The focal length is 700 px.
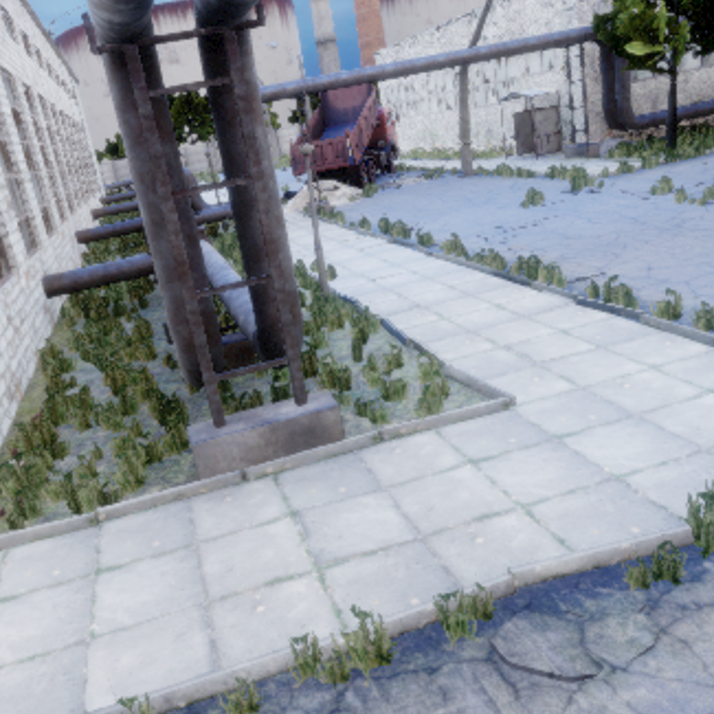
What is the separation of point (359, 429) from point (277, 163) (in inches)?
2734

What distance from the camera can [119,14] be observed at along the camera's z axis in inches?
211

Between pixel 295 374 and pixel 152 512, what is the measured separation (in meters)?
2.23

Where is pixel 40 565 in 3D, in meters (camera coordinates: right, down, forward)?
(-3.25, 2.12, 6.95)

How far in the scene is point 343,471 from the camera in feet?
26.0

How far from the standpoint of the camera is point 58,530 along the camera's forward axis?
745 centimetres

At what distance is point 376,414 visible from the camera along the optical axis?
8.75 m

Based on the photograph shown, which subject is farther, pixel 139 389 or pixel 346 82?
pixel 346 82

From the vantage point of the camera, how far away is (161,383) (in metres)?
11.8

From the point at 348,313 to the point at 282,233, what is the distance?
15.6ft

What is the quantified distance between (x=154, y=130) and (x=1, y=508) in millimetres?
4788

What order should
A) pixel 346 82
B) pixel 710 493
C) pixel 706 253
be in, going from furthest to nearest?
1. pixel 346 82
2. pixel 706 253
3. pixel 710 493

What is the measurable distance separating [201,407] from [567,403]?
17.0 ft

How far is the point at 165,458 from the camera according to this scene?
29.3ft

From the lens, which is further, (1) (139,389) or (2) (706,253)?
(2) (706,253)

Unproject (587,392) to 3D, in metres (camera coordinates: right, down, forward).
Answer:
(2.77, 0.42, 8.93)

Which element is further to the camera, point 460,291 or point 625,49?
point 625,49

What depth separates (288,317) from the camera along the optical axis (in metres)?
7.97

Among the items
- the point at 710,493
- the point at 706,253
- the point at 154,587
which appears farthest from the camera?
the point at 706,253

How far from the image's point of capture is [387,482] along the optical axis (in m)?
7.55

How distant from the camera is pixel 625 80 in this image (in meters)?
31.0

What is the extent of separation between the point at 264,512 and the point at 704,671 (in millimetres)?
4101

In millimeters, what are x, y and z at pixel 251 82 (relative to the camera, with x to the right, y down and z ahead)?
(-1183, -3007, 7532)
